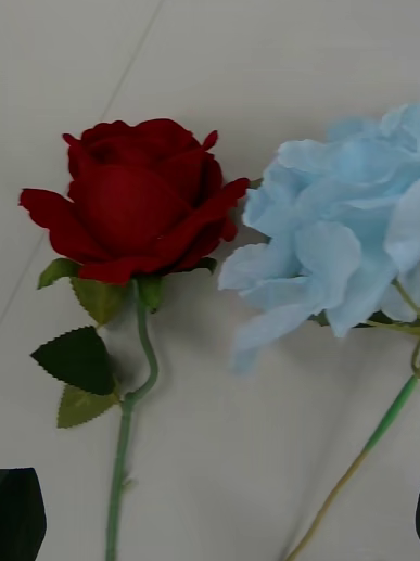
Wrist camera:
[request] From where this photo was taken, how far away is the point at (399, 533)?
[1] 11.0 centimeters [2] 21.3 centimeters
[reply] 2
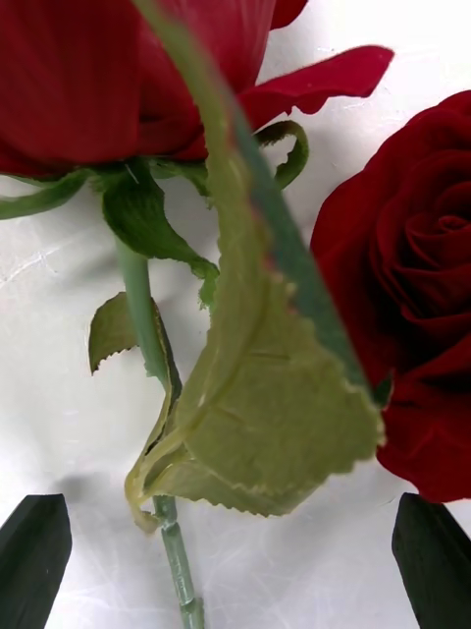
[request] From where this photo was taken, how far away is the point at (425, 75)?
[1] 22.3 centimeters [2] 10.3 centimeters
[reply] 2
